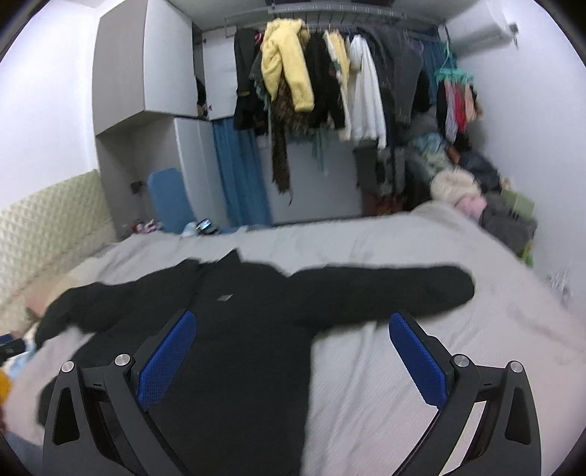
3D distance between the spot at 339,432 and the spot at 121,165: 1827 mm
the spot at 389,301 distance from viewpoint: 420 mm
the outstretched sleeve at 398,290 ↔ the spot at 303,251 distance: 393 mm
